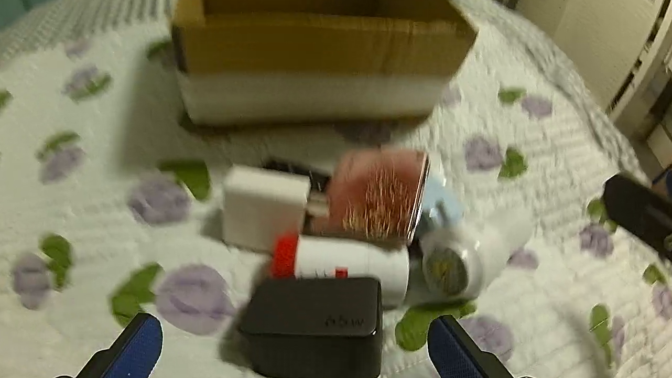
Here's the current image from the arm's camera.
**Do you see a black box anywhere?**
yes

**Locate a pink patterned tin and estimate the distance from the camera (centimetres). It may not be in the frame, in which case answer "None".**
(375, 197), 19.2 cm

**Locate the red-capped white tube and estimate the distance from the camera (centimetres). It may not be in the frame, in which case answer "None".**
(343, 268), 17.3 cm

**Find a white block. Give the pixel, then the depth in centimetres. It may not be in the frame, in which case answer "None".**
(262, 207), 19.4 cm

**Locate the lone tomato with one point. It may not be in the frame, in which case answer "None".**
None

